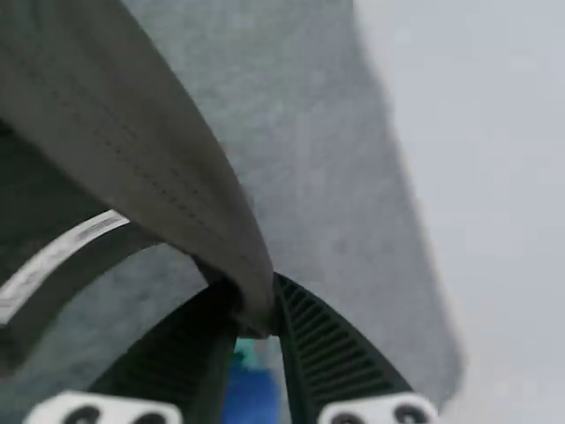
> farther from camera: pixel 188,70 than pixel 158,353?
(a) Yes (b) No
(a)
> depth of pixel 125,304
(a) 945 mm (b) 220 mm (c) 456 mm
(b)
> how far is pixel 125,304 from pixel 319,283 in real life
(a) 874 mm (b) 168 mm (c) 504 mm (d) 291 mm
(b)
